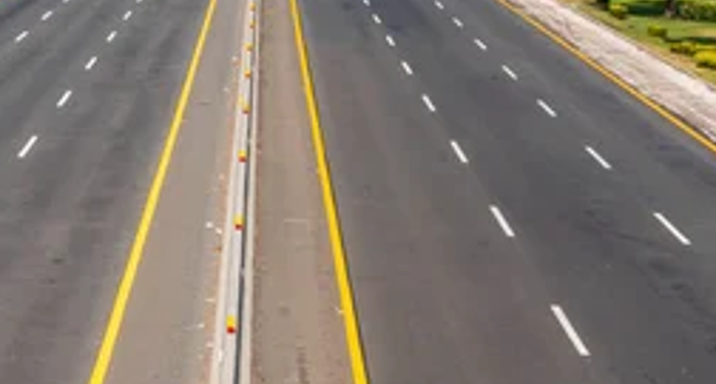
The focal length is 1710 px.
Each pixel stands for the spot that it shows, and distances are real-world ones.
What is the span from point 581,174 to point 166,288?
14100mm

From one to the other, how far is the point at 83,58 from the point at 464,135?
1777cm

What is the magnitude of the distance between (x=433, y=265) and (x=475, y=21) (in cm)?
3993

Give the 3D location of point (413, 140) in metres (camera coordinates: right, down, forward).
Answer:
(1.38, -1.28, 43.46)

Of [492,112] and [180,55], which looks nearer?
[492,112]

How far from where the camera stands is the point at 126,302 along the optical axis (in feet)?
90.6

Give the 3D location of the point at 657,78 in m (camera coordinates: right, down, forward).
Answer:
(9.58, -3.63, 56.36)

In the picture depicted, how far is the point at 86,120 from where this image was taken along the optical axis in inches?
1775

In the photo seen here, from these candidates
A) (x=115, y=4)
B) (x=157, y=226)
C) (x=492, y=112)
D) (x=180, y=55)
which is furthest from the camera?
(x=115, y=4)

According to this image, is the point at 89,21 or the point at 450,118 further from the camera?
the point at 89,21

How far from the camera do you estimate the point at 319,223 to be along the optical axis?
33995 millimetres

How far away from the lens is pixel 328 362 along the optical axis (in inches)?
983

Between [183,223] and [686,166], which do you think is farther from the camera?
[686,166]

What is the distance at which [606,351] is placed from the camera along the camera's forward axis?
2605 cm

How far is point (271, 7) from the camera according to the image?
237 ft

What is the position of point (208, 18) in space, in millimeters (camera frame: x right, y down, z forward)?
(-5925, -6886, 67980)

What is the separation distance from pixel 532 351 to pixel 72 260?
8991mm

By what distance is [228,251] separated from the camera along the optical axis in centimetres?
2981

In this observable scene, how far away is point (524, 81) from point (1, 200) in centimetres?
2325

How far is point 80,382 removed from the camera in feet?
77.1

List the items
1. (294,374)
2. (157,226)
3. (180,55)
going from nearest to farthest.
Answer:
(294,374) < (157,226) < (180,55)

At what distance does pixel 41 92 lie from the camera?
4988 cm

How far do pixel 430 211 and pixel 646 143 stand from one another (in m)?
10.7
